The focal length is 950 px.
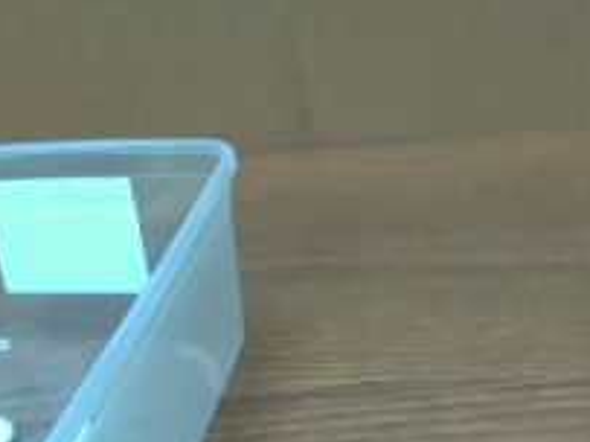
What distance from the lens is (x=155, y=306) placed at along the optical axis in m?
0.309

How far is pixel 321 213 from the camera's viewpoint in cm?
56.0

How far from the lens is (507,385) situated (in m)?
0.400

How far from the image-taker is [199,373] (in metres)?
0.381

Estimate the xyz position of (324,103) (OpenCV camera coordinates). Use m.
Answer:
(0.019, -0.078, 0.626)

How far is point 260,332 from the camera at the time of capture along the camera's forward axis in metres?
0.461

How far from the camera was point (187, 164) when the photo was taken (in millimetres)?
420

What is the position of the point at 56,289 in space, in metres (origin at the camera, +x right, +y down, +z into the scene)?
(-0.120, 0.034, 0.471)

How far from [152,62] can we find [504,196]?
0.248 meters

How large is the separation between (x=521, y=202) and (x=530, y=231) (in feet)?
0.116

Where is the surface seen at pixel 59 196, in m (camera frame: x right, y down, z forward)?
(-0.112, -0.012, 0.446)

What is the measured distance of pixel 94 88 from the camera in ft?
2.112

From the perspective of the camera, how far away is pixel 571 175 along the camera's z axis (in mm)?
556

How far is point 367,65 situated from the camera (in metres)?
0.609

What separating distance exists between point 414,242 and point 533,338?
10.8 cm

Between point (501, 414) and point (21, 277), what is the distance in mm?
243

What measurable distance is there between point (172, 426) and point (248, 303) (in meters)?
0.141

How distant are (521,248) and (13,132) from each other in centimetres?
37.3
